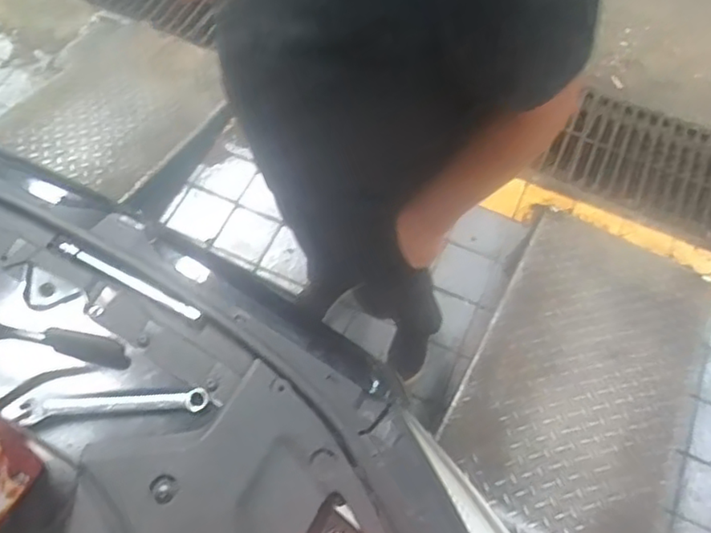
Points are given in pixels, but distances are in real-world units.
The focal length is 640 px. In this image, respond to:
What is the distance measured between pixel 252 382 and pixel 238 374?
2.6cm

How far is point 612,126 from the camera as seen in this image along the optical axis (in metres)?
2.15

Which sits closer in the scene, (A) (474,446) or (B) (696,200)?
(A) (474,446)

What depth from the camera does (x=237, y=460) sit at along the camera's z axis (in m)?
0.68

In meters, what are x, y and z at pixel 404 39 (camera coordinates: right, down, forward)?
(0.047, -0.215, 0.605)

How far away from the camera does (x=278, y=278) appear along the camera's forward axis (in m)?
1.82

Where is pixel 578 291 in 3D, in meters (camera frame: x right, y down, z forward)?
(0.601, 0.068, 1.721)

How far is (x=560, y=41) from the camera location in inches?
22.44

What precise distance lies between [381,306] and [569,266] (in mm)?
611

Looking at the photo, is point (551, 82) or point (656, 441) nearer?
point (551, 82)

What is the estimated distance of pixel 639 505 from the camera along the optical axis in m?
1.42

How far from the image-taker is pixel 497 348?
159.2 centimetres

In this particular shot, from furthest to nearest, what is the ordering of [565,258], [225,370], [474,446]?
1. [565,258]
2. [474,446]
3. [225,370]

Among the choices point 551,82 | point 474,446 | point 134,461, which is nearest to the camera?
point 551,82

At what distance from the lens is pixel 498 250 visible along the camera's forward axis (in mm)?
1835

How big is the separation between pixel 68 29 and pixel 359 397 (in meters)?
2.10

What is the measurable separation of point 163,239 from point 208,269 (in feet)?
0.30

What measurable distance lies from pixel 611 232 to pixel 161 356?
1.52m

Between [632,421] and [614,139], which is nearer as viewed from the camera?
[632,421]

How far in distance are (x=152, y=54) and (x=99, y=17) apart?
463 millimetres

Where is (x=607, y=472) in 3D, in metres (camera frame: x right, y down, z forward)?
(0.567, 0.462, 1.433)

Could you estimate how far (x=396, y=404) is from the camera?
2.590 feet

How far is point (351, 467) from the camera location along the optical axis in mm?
705
